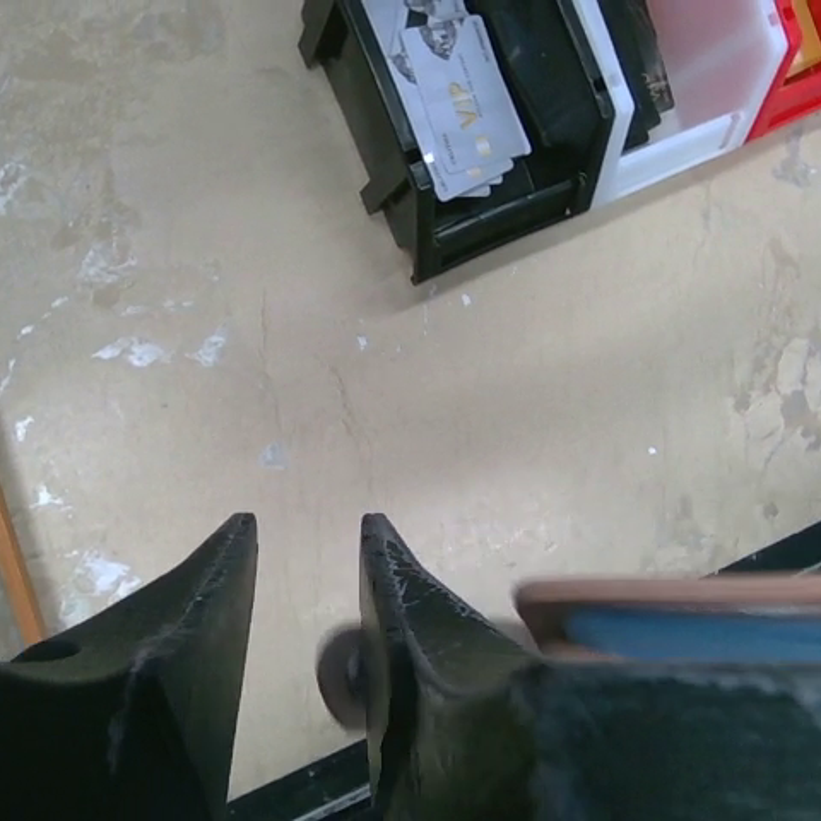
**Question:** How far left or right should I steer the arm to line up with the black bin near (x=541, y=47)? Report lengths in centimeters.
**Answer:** 11.8 cm to the right

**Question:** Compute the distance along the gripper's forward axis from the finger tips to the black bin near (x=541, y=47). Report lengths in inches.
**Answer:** ~12.4 in

